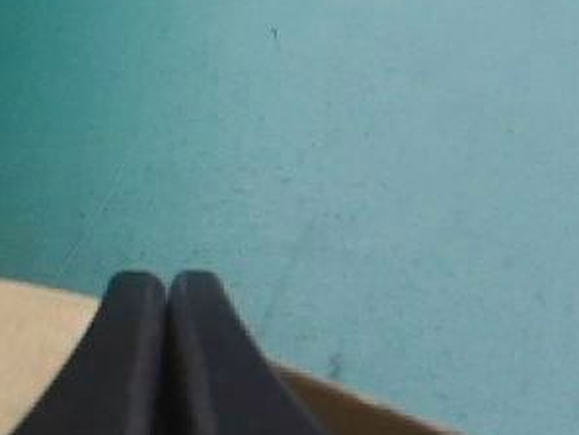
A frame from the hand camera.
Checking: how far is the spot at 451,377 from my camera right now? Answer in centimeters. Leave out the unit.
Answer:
38.5
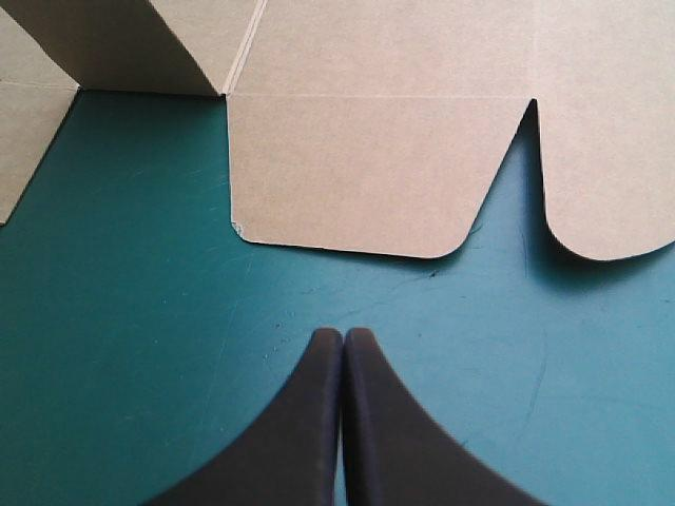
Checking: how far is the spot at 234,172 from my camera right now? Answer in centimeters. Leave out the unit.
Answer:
29.5
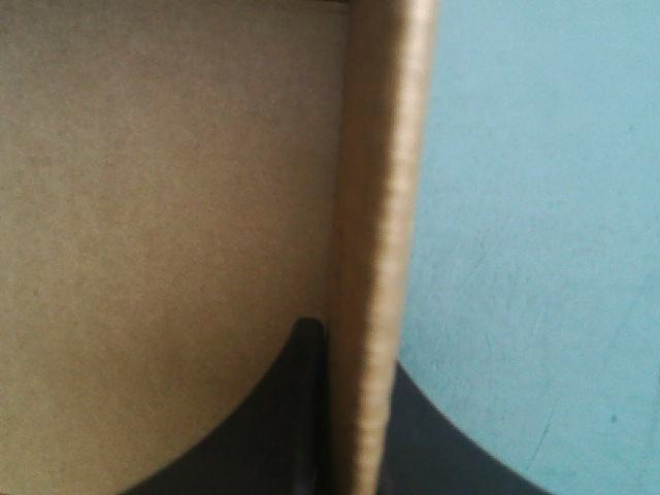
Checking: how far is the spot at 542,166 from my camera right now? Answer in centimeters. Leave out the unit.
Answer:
29.9
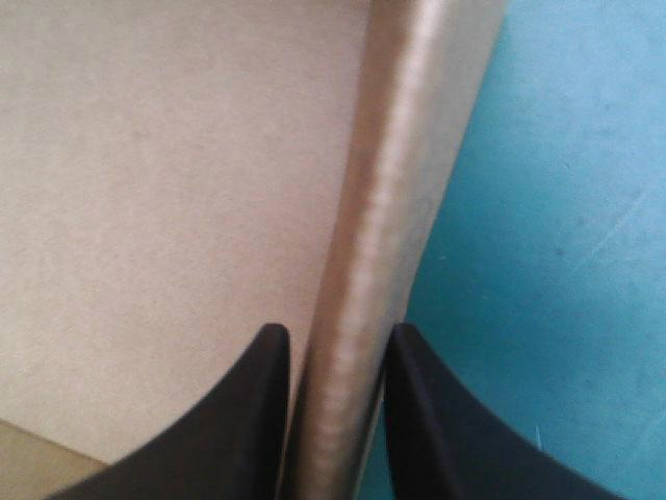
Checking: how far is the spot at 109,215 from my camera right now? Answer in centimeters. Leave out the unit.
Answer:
17.7
